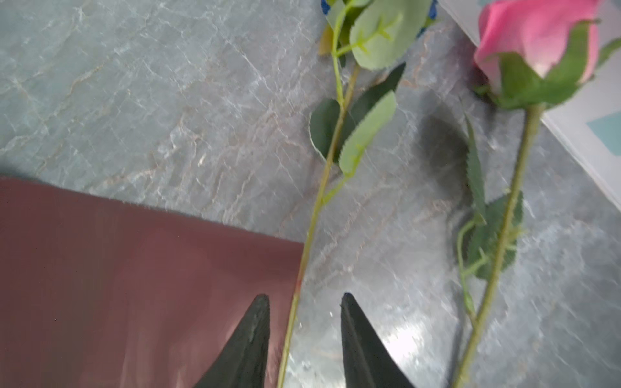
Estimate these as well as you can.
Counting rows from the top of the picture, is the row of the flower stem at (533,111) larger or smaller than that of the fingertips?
smaller
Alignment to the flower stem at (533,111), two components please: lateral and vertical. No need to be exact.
13 centimeters right, 7 centimeters up
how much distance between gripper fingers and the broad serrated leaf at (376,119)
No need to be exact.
9 centimeters
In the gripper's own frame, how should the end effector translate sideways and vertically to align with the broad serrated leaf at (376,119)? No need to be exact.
4 centimeters right, 7 centimeters up
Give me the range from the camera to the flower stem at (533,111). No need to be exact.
12 centimeters
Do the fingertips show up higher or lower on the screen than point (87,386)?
higher
